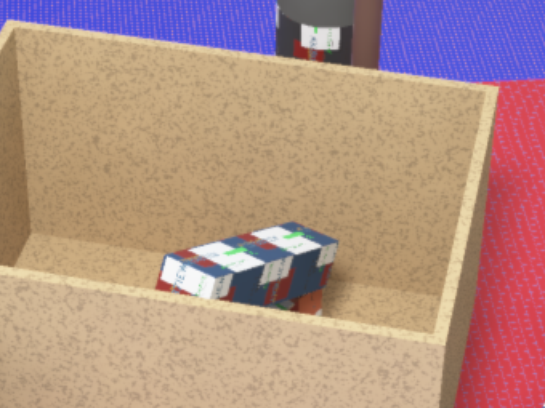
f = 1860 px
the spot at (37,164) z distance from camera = 1.58 m.
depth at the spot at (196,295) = 1.31 m.
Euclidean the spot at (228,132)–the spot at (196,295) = 0.24 m.
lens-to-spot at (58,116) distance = 1.54 m.
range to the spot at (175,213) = 1.58 m.
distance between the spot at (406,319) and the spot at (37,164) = 0.34 m.
